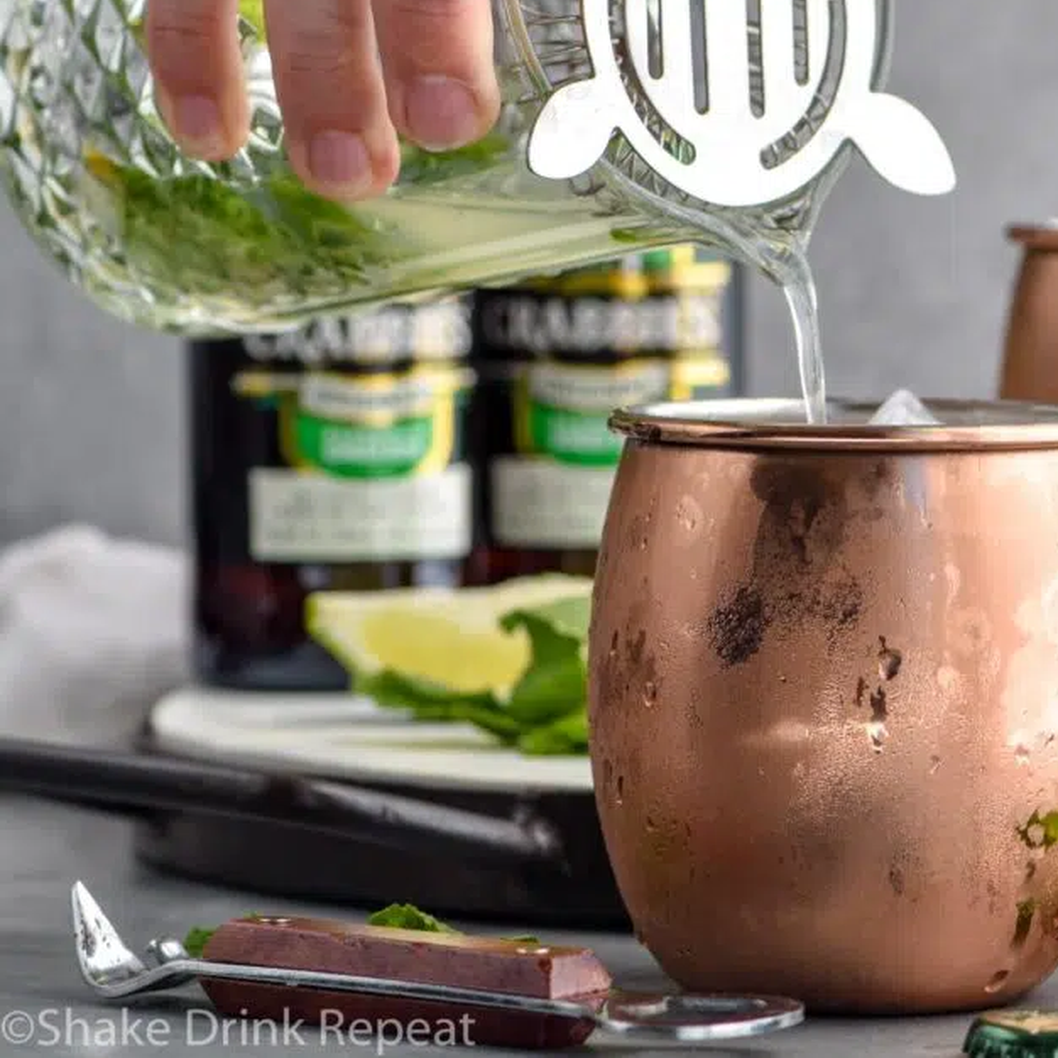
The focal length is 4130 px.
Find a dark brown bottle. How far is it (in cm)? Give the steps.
Location: (325, 479)
Endpoints: (220, 683), (414, 306)
Apparent size = sqrt((414 - 220)^2 + (683 - 306)^2) = 424 px
True size ≈ 10.3 cm
Distance = focal length * true size / apparent size = 4130 * 10.3 / 424 = 100.3 cm
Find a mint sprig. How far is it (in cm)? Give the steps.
Location: (531, 697)
Endpoints: (355, 692), (587, 673)
Apparent size = sqrt((587 - 355)^2 + (692 - 673)^2) = 233 px
True size ≈ 4.8 cm
Distance = focal length * true size / apparent size = 4130 * 4.8 / 233 = 85.1 cm
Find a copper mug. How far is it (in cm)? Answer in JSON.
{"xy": [876, 697], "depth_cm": 66.6}
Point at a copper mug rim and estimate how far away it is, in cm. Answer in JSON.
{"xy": [857, 425], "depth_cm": 67.2}
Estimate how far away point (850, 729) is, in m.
0.667
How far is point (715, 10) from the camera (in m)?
0.710
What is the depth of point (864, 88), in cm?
73.0
